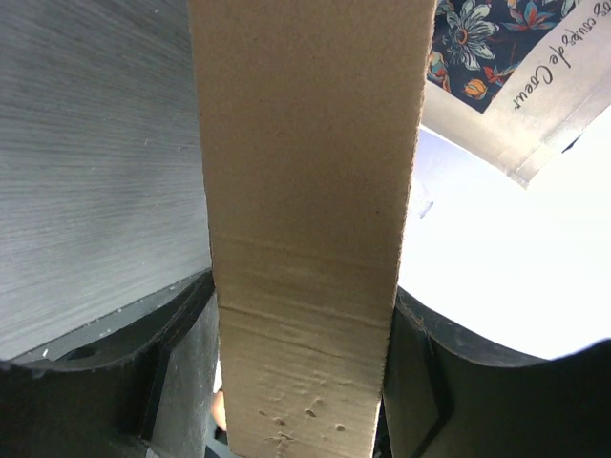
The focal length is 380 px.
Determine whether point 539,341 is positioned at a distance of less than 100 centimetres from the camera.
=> Yes
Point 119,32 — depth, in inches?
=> 5.7 inches
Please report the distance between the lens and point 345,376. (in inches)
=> 4.7 inches
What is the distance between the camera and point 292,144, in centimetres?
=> 9.5 centimetres
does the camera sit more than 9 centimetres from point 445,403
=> No
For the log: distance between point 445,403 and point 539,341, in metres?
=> 0.853 metres
